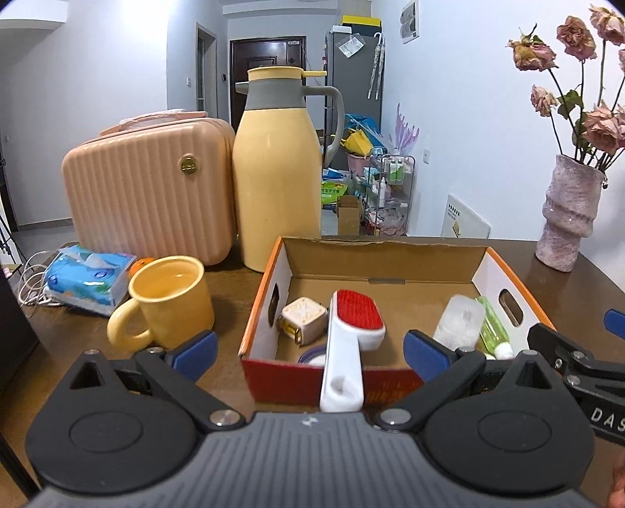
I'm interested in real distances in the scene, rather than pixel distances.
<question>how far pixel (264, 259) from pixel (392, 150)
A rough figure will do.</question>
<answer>Straight line: 2.20 m.</answer>
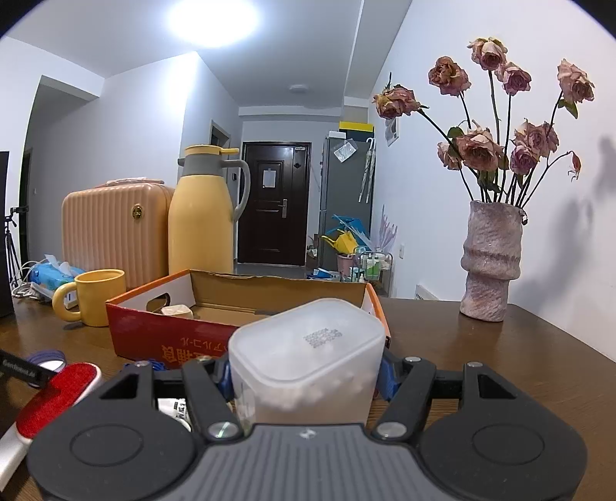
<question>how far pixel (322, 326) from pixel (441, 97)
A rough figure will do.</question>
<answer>Straight line: 1.53 m.</answer>
